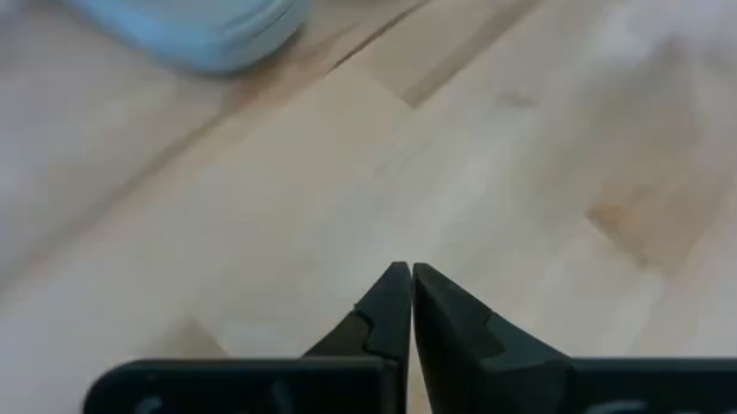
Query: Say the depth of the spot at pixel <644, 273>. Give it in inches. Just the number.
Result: 6.5
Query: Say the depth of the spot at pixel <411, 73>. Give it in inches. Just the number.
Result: 7.8
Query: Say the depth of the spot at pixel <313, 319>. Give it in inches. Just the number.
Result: 5.8
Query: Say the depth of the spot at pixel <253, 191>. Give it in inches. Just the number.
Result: 6.5
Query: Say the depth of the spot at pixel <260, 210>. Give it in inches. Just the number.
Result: 6.4
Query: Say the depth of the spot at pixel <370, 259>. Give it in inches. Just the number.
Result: 6.2
